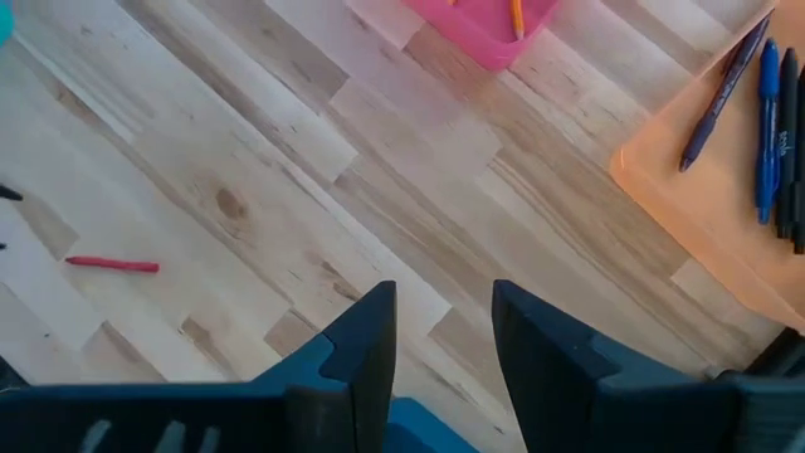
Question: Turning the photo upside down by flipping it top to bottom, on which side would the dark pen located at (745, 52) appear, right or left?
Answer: right

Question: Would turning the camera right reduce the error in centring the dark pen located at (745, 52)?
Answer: yes

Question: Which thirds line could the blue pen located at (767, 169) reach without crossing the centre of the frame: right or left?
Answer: right

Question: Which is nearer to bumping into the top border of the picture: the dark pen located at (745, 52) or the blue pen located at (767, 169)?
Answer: the dark pen

